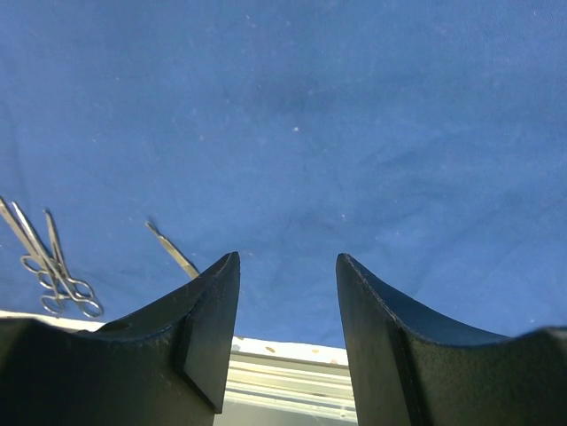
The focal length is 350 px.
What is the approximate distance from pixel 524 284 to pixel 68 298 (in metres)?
0.462

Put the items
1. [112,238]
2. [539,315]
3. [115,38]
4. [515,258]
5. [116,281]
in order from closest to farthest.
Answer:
[115,38]
[515,258]
[539,315]
[112,238]
[116,281]

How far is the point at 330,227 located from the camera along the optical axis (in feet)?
0.856

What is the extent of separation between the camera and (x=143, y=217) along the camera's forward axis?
29.9 centimetres

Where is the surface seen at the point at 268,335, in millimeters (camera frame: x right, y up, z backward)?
(-23, -121, -363)

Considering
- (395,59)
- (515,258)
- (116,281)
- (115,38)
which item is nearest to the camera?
(395,59)

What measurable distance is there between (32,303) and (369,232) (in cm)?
43.4

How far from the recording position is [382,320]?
0.077 m

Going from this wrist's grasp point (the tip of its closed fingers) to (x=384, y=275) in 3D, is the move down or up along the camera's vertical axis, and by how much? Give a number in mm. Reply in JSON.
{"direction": "down", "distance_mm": 28}

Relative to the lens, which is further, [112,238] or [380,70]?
[112,238]

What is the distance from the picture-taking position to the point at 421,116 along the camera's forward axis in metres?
0.203

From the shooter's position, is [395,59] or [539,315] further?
[539,315]

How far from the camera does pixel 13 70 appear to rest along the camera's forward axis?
251 mm

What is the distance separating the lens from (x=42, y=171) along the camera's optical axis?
0.300 m

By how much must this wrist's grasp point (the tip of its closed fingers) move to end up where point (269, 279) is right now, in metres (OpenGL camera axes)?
(-0.017, -0.036, -0.162)

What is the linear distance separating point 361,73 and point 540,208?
14.1cm

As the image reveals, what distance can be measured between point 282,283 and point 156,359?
0.841ft

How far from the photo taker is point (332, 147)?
22.5 centimetres

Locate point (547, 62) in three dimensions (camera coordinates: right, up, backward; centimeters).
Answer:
(13.1, 8.0, -17.6)

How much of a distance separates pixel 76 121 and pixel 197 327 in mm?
250

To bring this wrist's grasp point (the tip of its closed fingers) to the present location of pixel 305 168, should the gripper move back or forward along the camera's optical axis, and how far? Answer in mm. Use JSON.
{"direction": "forward", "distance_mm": 89}

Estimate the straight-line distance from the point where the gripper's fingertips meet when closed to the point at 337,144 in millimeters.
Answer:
104

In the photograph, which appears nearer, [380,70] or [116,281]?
[380,70]

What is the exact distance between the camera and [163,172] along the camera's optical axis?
0.879 ft

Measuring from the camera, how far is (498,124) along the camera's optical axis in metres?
0.196

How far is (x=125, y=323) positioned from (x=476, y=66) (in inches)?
7.95

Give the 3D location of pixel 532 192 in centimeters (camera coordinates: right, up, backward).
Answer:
(14.9, 1.6, -21.2)
